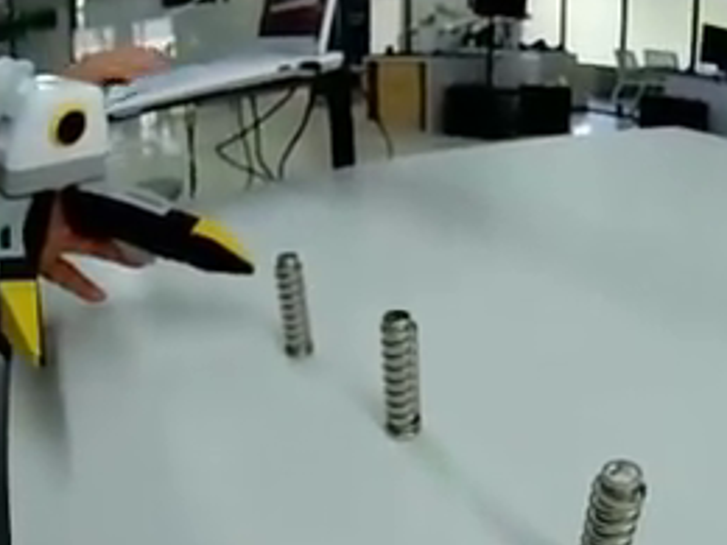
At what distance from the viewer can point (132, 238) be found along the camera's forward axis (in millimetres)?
370

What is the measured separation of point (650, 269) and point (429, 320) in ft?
0.643

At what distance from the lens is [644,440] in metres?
0.242

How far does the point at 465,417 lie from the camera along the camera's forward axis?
271 millimetres

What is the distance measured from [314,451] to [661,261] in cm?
34.0

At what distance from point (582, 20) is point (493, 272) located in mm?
6056

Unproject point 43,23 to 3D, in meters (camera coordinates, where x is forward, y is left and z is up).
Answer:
(5.124, 3.360, 2.643)

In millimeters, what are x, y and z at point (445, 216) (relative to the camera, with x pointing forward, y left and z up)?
(575, -80, 55)

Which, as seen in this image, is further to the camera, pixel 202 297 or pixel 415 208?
pixel 415 208

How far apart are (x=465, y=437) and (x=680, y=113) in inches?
196.58

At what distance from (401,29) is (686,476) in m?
6.146

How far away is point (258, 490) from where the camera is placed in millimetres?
236

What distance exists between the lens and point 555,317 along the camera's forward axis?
364 mm

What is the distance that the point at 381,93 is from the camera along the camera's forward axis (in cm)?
534.5

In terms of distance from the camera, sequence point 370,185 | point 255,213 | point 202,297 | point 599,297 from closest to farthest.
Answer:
point 599,297, point 202,297, point 255,213, point 370,185

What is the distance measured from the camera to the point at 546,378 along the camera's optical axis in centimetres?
29.7

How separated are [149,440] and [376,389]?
12.0 cm

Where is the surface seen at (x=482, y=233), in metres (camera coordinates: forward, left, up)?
(0.521, -0.105, 0.036)

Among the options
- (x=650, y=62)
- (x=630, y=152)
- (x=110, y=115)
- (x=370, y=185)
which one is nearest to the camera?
(x=110, y=115)

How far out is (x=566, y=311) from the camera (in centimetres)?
36.9

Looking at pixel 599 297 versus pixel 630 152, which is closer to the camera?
pixel 599 297

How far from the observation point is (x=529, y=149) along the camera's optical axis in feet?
2.943
